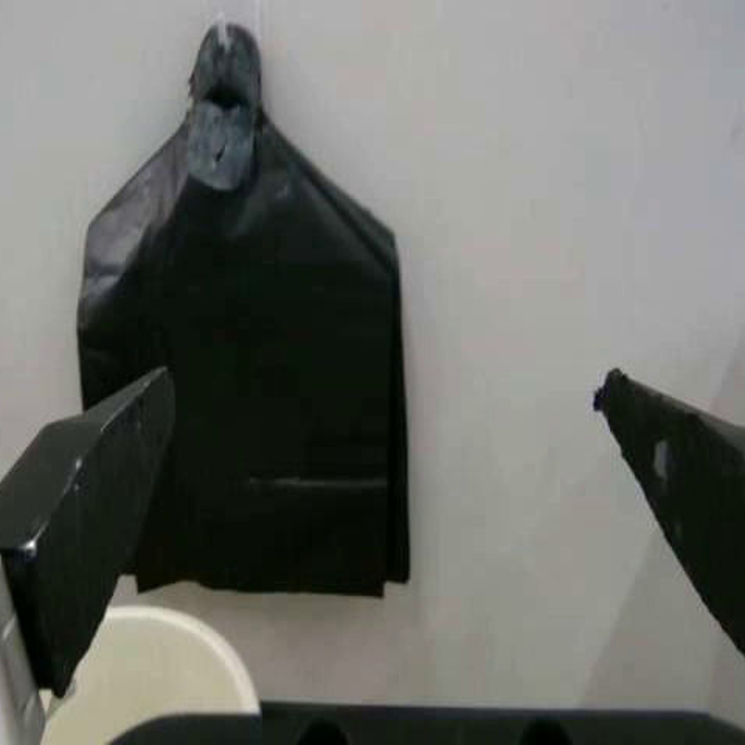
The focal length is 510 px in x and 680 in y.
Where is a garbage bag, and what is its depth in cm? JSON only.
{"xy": [238, 272], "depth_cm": 46.3}
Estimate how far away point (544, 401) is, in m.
0.51
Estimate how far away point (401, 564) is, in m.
0.52
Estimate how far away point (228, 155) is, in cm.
43.3
